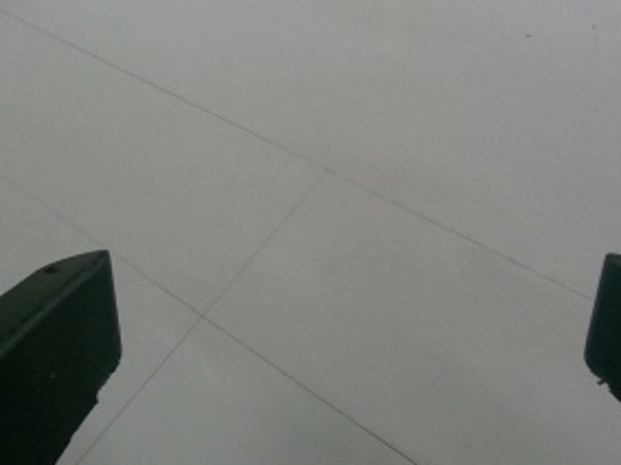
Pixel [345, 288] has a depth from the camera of 201 millimetres.
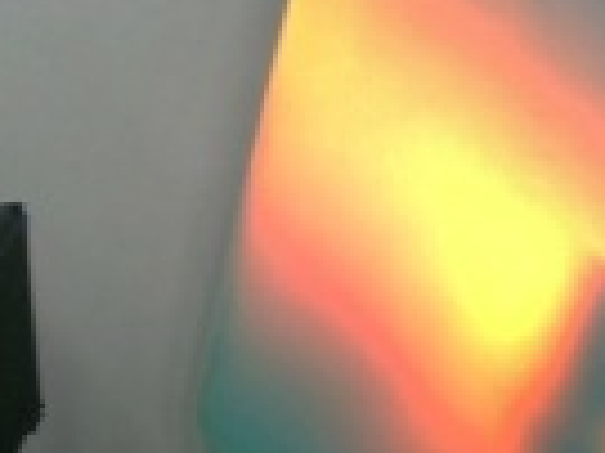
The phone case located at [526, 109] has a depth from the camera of 138 millimetres.
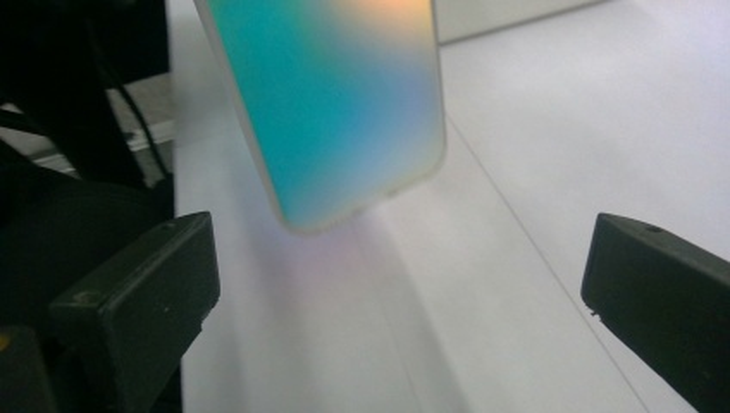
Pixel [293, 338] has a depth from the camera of 198 millimetres.
